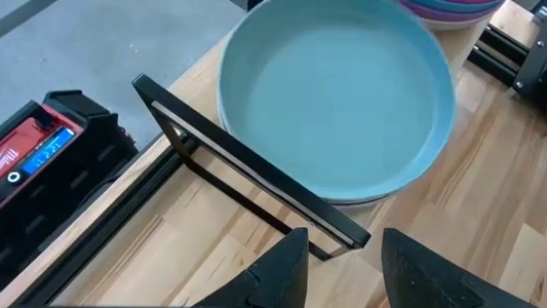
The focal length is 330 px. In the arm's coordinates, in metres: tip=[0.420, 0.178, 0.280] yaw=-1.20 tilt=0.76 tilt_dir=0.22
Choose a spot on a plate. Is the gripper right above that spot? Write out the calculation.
Plate: at (336, 97)
Where the gripper would land: (292, 302)
Offset right in the image ≈ 0.020 m
Offset up in the image ≈ 0.151 m
Image right, in the arm's axes = (cos(yaw), sin(yaw)) = (cos(-1.20), sin(-1.20)) = (0.362, -0.932)
Image up, in the arm's axes = (-sin(yaw), cos(yaw)) = (0.932, 0.362)
Move = offset right · image right + offset up · image up = 0.020 · (0.362, -0.932) + 0.151 · (0.932, 0.362) = (0.148, 0.036) m
Goal = tip + move = (0.420, 0.178) + (0.148, 0.036) = (0.568, 0.214) m
Length of the move = √(0.148² + 0.036²) = 0.152 m
Lined up (within 0.02 m)? 0.152 ≥ 0.02, so no
